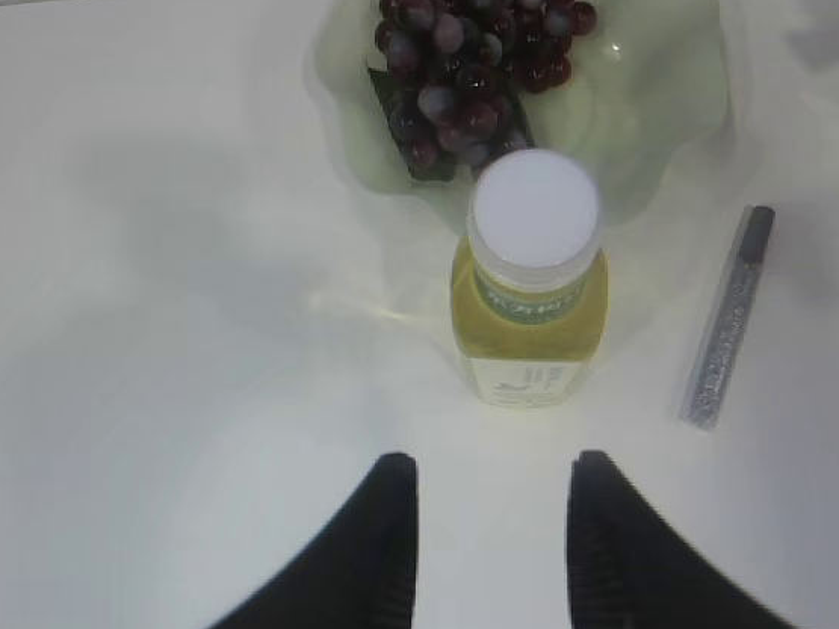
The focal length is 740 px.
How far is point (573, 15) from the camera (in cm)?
42.5
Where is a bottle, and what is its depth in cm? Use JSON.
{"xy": [529, 275], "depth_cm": 21.9}
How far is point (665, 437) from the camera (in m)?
0.395
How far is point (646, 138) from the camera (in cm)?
43.3
